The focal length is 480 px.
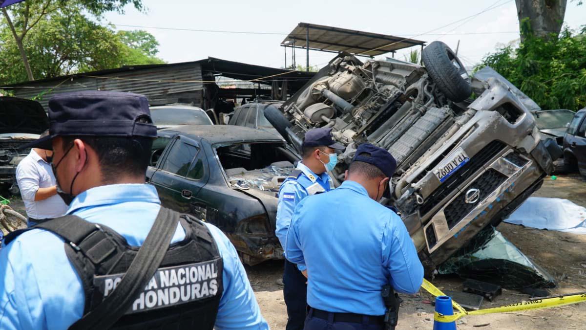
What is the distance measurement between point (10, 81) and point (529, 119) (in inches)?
1067

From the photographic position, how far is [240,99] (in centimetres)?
2480

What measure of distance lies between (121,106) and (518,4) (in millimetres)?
17364

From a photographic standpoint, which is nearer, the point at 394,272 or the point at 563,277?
the point at 394,272

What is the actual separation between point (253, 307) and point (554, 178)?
1145 centimetres

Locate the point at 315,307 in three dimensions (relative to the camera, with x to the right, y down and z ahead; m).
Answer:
(0.11, 0.73, 2.47)

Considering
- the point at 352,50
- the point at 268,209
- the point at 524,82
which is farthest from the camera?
the point at 352,50

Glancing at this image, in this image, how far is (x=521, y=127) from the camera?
478 centimetres

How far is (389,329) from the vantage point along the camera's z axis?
7.99ft

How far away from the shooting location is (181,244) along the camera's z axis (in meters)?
1.29

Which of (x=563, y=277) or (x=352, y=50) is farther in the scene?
(x=352, y=50)

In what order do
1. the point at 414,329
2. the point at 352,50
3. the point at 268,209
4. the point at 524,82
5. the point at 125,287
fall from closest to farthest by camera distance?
the point at 125,287 < the point at 414,329 < the point at 268,209 < the point at 524,82 < the point at 352,50

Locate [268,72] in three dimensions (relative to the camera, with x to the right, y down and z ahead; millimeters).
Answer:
(-893, -3409, 17844)

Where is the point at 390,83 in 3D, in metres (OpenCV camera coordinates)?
(1.39, -1.15, 6.85)

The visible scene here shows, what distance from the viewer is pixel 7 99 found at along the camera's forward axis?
9.62 m

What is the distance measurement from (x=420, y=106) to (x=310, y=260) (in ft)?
12.4

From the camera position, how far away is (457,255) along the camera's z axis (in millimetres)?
5191

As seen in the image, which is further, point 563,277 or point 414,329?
point 563,277

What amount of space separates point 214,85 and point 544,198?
12.5 m

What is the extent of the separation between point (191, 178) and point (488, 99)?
335 centimetres

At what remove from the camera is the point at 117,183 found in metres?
1.31

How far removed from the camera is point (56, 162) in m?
1.33

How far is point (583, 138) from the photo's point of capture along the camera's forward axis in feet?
32.8
